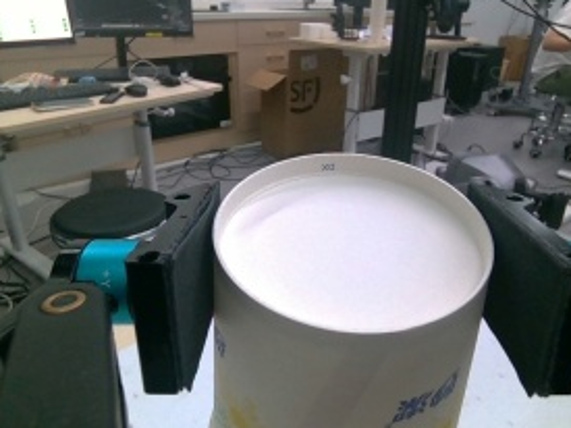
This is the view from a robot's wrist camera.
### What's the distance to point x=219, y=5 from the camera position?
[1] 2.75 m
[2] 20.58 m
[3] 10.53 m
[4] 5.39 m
[1] 2.75 m

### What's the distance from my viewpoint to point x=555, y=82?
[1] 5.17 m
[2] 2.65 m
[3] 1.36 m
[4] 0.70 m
[2] 2.65 m

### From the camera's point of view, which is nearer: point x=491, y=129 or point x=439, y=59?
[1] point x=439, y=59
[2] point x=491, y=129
[1] point x=439, y=59

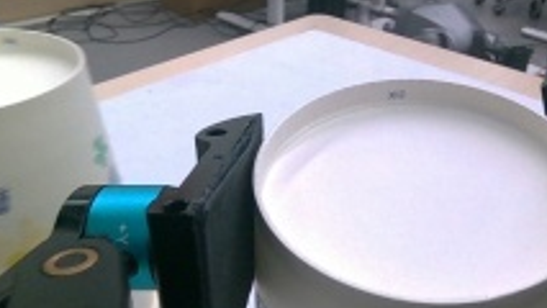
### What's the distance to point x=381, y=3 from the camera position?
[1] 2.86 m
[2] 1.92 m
[1] 2.86 m

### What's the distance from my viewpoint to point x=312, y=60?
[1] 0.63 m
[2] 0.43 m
[1] 0.63 m

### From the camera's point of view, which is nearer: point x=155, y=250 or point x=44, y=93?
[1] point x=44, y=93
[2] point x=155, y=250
[2] point x=155, y=250

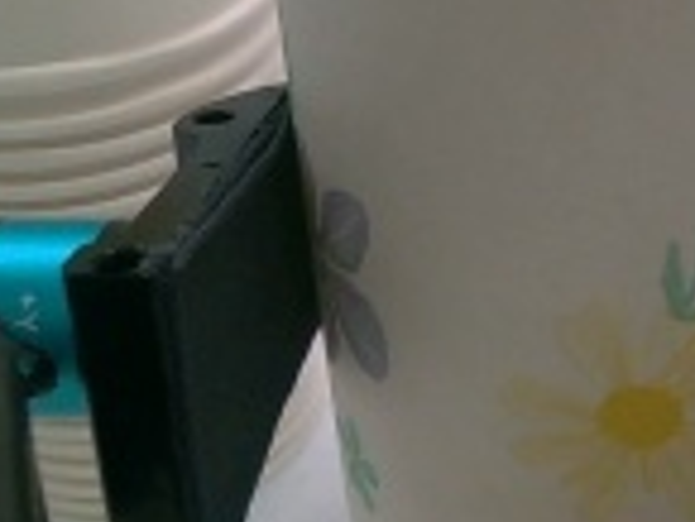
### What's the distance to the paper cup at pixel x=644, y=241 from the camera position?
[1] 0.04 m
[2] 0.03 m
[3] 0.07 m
[3] 0.07 m

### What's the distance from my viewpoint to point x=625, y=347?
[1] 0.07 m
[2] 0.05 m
[1] 0.07 m

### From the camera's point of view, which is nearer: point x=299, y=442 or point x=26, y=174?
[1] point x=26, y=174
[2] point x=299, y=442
[1] point x=26, y=174

